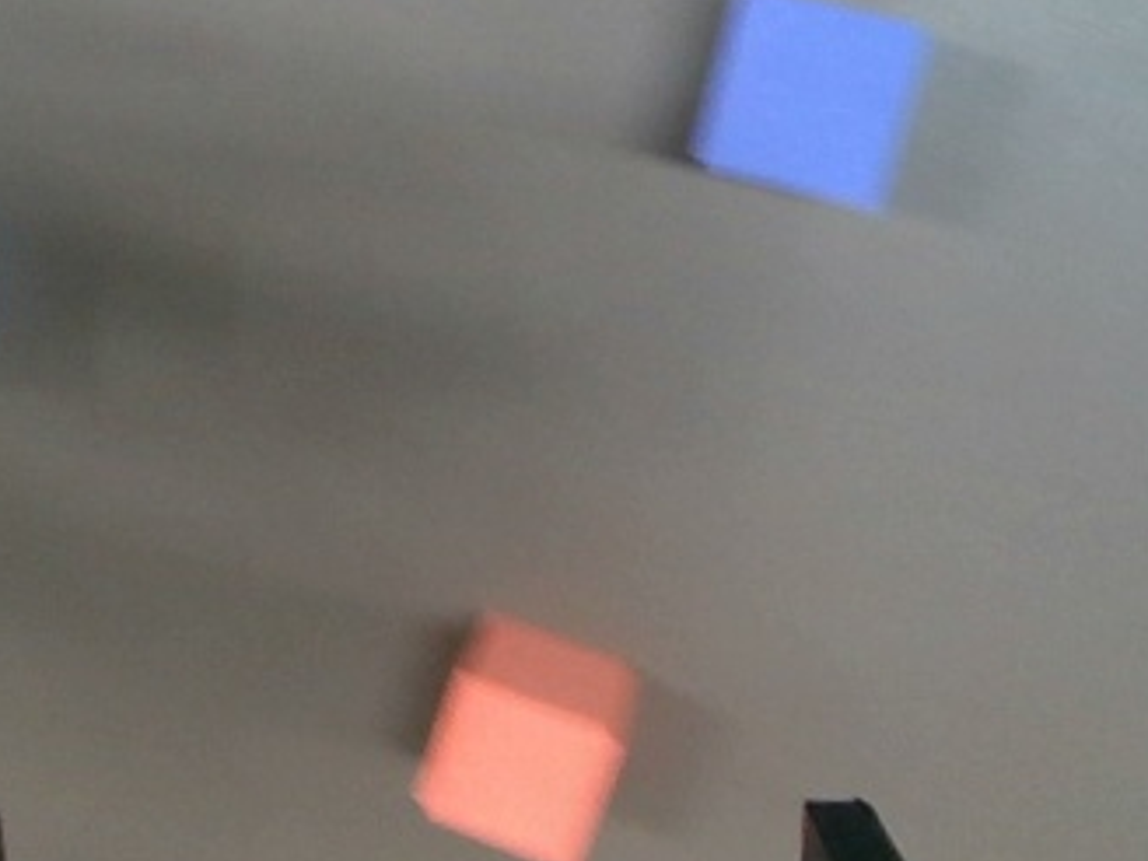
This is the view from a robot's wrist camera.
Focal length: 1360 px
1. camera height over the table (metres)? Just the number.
0.51
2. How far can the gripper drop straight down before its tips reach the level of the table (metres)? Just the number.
0.37
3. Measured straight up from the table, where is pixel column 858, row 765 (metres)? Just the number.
0.00
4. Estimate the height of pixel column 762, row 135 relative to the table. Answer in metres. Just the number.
0.06
